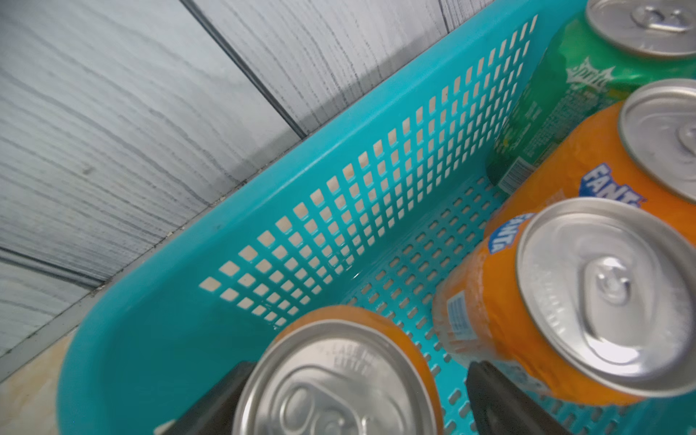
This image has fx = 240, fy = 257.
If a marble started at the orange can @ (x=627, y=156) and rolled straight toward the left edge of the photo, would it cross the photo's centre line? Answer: yes
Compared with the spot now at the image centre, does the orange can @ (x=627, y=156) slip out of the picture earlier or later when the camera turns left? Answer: earlier
